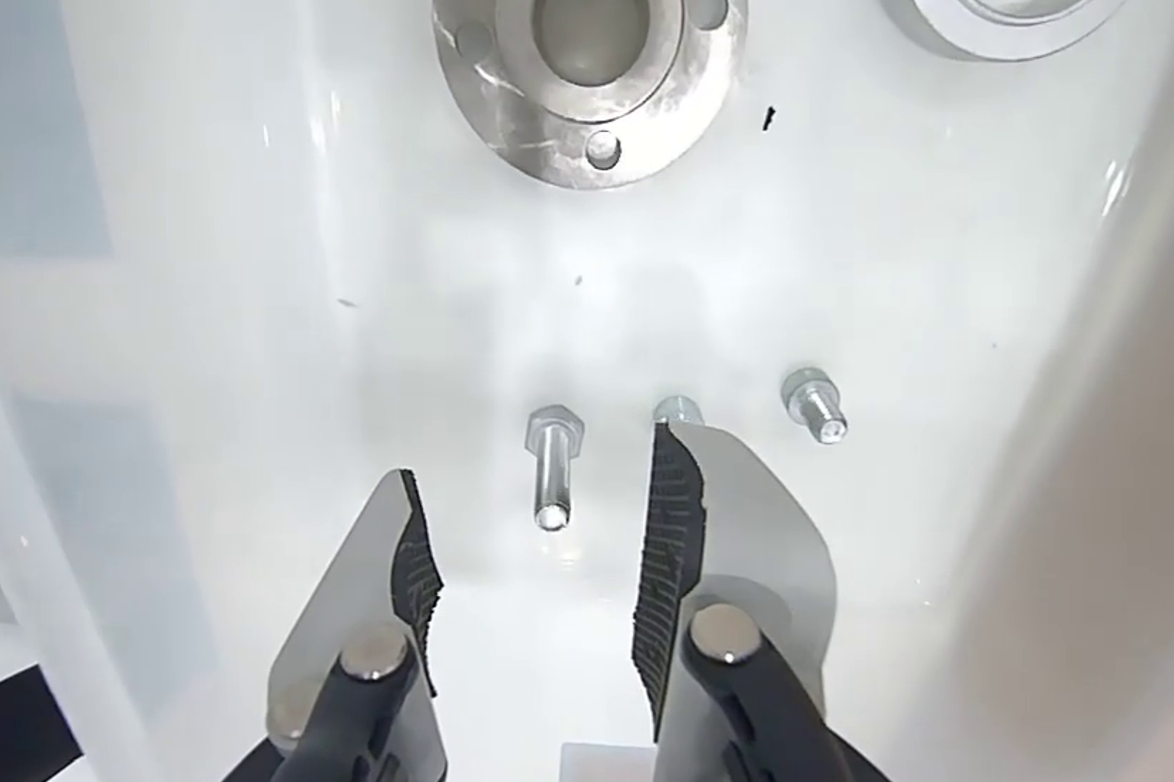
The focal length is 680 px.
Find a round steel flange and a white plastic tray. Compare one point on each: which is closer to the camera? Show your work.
Round steel flange: at (591, 39), depth ≈ 11.1 cm
White plastic tray: at (4, 328), depth ≈ 6.7 cm
Depths: 6.7 < 11.1
Closer: white plastic tray
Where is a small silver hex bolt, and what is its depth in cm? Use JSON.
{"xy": [554, 467], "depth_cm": 16.5}
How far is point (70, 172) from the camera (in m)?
0.14
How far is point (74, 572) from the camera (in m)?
0.08
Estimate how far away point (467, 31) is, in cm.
11.6
